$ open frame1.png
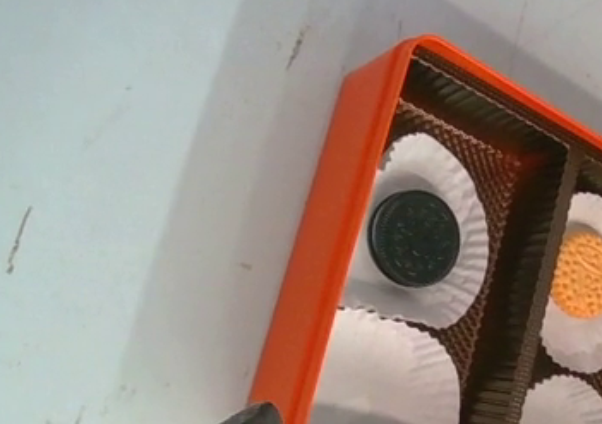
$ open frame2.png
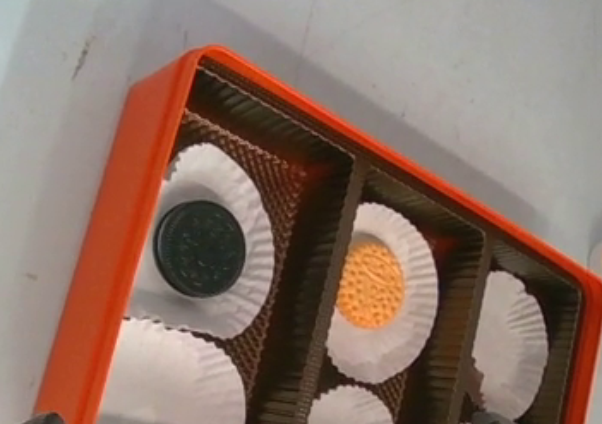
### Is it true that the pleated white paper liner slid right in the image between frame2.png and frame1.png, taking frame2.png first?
Yes.

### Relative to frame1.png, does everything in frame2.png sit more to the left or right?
Left.

